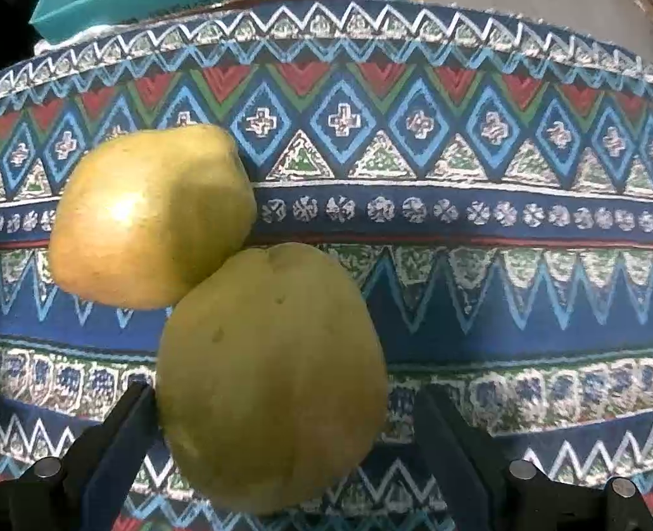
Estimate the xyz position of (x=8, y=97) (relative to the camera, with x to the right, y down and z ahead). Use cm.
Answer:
(-19.1, -10.9, 16.5)

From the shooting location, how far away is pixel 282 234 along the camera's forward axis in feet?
0.52

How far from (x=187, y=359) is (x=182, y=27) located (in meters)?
0.17

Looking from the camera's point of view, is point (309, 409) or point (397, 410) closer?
point (309, 409)

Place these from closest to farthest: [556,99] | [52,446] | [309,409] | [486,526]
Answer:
[486,526]
[309,409]
[52,446]
[556,99]

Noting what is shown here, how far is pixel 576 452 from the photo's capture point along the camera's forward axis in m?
0.13

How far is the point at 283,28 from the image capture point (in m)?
0.16

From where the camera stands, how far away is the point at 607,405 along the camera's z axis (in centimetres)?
13.3

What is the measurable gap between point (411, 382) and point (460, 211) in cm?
7.4

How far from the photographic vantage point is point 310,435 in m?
0.09

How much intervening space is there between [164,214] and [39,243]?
0.11 meters

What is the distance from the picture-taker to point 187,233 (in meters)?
0.11

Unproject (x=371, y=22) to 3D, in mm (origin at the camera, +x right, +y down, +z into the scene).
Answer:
(24, -117, 162)

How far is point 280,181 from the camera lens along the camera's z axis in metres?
0.16

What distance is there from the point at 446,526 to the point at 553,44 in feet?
0.78

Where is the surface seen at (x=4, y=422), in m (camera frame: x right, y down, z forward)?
(-0.157, 0.076, 0.132)

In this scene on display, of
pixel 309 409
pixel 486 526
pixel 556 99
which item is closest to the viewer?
pixel 486 526

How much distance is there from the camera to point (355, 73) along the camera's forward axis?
16.5 cm

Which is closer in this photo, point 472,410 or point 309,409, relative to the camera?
point 309,409

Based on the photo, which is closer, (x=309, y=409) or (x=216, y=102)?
(x=309, y=409)

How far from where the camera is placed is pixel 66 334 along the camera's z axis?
148 mm

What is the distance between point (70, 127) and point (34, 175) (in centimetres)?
3.3
